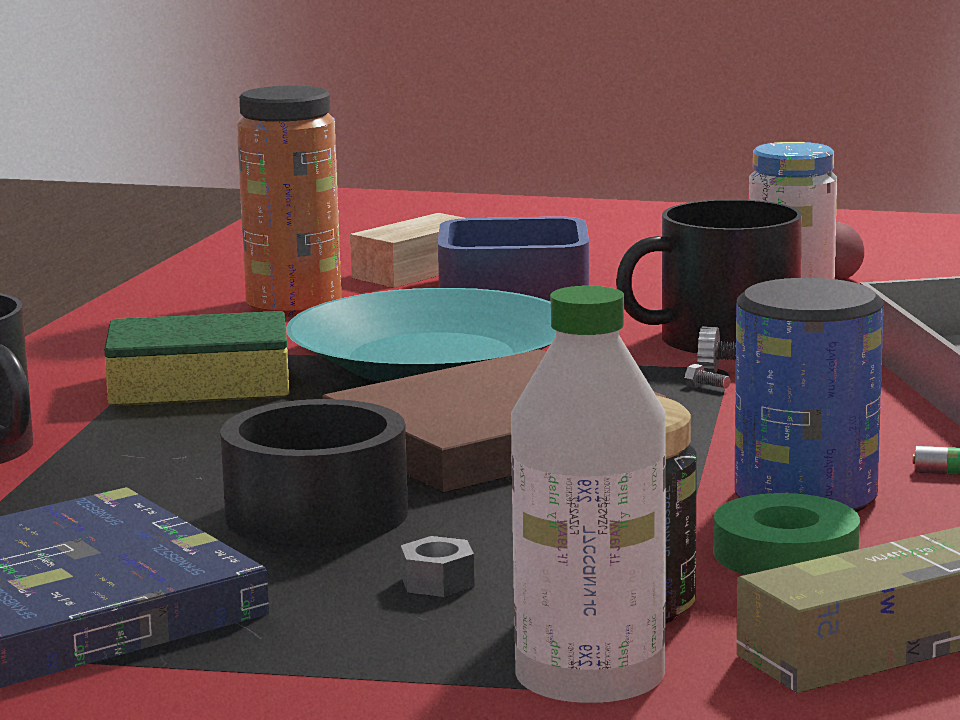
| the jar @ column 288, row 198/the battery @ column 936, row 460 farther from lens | the jar |
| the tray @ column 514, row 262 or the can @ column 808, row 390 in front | the can |
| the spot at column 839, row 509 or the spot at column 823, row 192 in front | the spot at column 839, row 509 |
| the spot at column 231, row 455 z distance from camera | 3.7 feet |
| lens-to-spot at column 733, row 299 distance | 4.6 feet |
